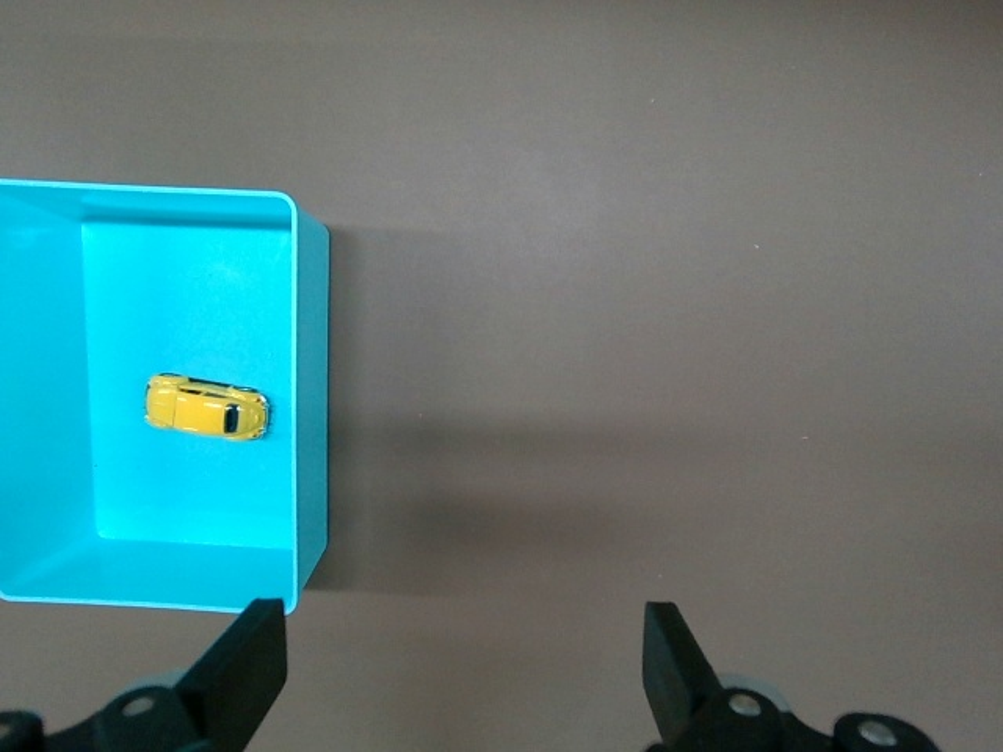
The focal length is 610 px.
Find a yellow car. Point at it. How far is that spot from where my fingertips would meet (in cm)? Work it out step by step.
Where the fingertips would meet: pixel (468, 612), depth ~ 16.4 cm
Yellow car: pixel (210, 408), depth ~ 51.3 cm
Forward = object depth - fingertip depth = 51.3 - 16.4 = 34.9 cm
Right of the fingertips ~ -24.1 cm
Down from the fingertips ~ -4.1 cm
Total distance = sqrt(forward**2 + right**2 + down**2) = sqrt(34.9**2 + (-24.1)**2 + (-4.1)**2) = 42.6 cm
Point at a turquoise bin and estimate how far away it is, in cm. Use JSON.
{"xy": [130, 282], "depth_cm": 53.4}
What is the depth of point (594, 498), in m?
0.554
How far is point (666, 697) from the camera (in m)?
0.127
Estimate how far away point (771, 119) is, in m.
0.500
